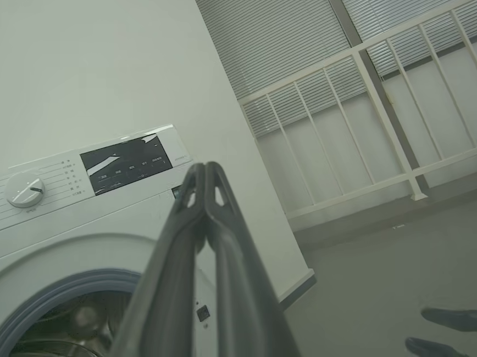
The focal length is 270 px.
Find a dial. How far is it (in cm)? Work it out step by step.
Location: (25, 191)
Edge pixels: (24, 172), (24, 208)
Size in the image = 208 - 172 = 36 px
Physical size ~ 5.7 cm
Depth = focal length * physical size / size in the image = 270 * 5.7 / 36 = 42.8 cm
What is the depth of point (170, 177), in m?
0.54
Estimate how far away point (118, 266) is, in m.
0.47
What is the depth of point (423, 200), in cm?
178.6
